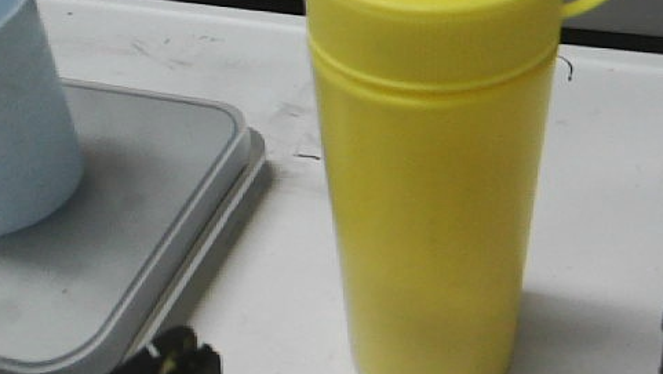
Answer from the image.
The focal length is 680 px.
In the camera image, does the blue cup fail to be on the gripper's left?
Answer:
No.
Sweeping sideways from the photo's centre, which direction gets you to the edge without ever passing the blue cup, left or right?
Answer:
Right.
